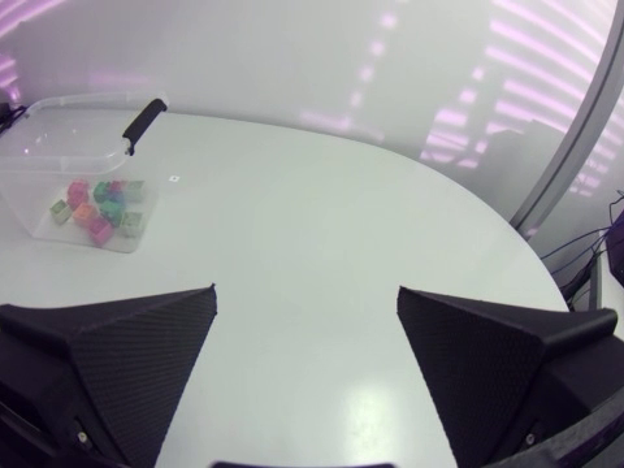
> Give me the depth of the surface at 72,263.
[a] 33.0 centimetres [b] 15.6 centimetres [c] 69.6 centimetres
[a]
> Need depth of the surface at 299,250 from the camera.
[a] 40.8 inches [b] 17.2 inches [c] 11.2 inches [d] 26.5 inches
[b]
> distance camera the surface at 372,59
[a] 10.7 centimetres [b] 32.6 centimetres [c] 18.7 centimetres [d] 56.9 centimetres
[d]
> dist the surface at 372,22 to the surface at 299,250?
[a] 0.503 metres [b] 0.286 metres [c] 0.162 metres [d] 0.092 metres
[a]
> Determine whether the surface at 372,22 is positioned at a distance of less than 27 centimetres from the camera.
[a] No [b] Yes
[a]
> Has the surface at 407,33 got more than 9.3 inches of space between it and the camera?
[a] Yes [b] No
[a]
